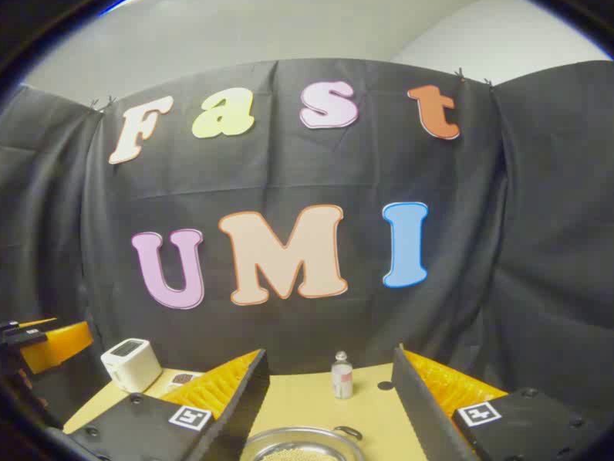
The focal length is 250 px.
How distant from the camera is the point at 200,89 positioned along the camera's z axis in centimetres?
73.5

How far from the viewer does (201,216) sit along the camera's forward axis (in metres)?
0.73

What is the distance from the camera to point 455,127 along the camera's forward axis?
74.4 centimetres

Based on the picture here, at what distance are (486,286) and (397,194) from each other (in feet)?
1.85

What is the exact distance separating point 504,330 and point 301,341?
0.80m

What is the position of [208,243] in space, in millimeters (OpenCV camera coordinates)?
(-306, 41, 727)

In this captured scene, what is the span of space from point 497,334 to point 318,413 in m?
0.78

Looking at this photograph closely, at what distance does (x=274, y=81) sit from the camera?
0.71 m

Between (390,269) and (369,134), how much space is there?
1.633ft

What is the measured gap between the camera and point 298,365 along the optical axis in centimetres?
75.8

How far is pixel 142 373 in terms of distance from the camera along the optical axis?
0.58 meters

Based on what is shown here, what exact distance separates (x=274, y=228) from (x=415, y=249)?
0.45 metres

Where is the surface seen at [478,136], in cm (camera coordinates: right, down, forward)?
(65.8, -44.5, 74.1)

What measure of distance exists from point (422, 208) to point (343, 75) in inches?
24.12

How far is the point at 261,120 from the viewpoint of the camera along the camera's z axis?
0.72 metres

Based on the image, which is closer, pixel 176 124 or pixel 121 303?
pixel 121 303

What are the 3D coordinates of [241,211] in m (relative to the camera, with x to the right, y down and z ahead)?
(-0.197, -0.068, 0.728)

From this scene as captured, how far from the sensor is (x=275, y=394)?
2.085 ft

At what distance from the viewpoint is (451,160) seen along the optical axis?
75.5cm
